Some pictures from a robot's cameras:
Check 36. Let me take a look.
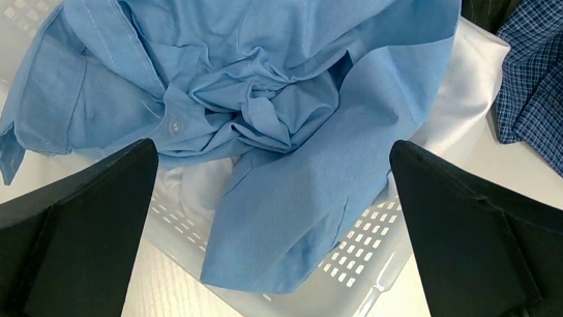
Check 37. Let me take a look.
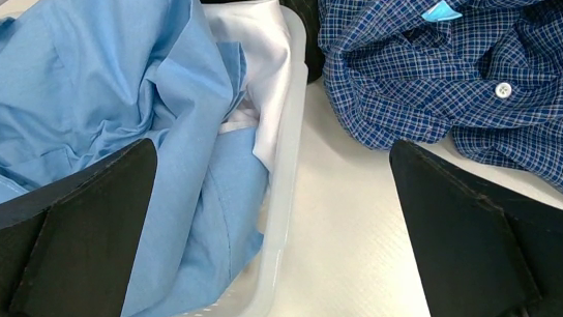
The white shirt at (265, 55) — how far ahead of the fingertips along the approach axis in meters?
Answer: 0.149 meters
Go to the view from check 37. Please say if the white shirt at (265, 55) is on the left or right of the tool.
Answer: left
